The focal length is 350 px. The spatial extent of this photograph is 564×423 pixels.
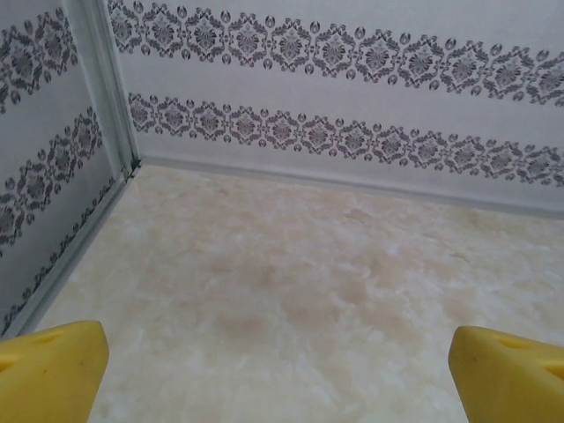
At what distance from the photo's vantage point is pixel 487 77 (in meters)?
0.475

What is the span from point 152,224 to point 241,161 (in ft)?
0.654

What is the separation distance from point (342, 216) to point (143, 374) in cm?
34.2

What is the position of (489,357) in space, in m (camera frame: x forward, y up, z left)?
(0.078, -0.033, -0.049)

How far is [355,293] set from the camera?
43.6 centimetres

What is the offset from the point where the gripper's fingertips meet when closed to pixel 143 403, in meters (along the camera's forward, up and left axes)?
(0.235, -0.146, 0.128)

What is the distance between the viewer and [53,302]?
39.7cm

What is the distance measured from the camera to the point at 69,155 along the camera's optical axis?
0.489 m

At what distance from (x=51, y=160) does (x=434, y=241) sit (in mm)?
546

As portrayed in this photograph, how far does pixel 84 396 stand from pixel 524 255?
591mm

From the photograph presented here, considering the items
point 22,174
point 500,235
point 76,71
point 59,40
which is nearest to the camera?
point 22,174

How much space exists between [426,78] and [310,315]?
14.30 inches

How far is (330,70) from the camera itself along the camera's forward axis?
1.623ft

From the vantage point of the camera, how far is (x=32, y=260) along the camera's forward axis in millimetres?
442

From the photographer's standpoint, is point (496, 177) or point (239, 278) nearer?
point (239, 278)

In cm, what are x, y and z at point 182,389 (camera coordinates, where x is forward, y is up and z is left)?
(33.9, -17.3, 9.2)

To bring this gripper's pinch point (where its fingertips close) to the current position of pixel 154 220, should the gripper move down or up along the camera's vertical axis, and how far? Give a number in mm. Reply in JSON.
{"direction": "up", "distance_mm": 25}

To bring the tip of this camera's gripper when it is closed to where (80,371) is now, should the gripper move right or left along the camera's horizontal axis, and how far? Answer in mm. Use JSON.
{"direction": "left", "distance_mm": 48}

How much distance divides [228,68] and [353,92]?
0.188 metres

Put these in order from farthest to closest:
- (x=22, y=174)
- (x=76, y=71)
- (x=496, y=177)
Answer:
(x=496, y=177), (x=76, y=71), (x=22, y=174)

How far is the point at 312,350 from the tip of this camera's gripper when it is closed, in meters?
0.309

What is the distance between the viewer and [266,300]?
16.49 inches

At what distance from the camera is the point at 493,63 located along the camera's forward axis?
1.517 ft

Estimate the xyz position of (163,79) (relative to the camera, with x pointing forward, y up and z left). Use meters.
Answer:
(0.532, 0.208, 0.174)

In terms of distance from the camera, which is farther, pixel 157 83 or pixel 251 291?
pixel 157 83

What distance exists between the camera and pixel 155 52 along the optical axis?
0.504 m

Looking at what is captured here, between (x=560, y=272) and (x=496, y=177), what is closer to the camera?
(x=560, y=272)
